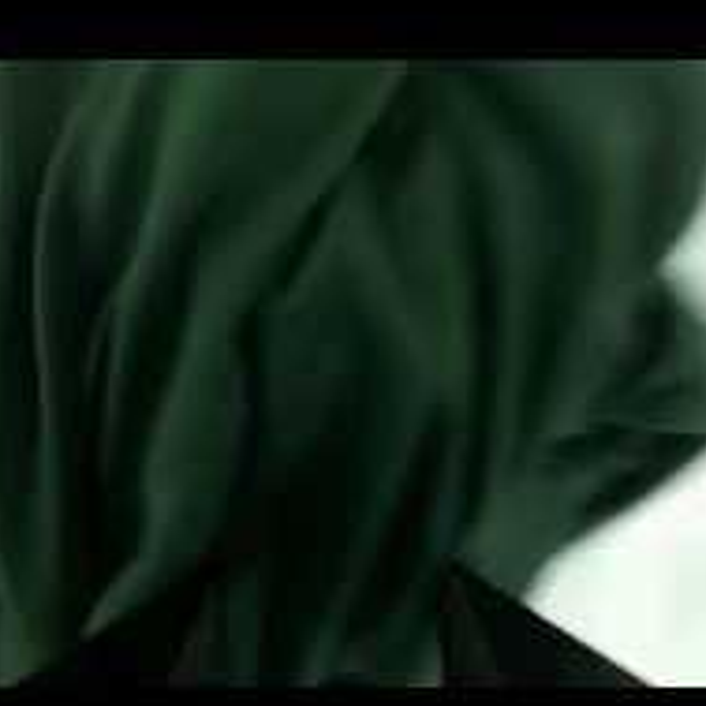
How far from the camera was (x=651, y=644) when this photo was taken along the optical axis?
0.22 meters

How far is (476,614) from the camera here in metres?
0.16

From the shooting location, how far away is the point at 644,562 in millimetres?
221

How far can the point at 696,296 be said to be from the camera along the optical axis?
218 millimetres

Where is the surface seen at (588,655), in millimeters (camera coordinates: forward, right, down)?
(141, 39, 51)

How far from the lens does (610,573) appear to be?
22.1 centimetres

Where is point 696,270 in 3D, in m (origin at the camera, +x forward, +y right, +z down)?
(0.217, 0.085, -0.020)

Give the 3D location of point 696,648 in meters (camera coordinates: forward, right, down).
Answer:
(0.221, 0.089, 0.077)

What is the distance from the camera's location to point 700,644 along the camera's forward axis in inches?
8.68

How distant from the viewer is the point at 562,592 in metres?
0.22

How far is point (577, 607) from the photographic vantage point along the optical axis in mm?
221

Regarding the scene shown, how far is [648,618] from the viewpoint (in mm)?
221
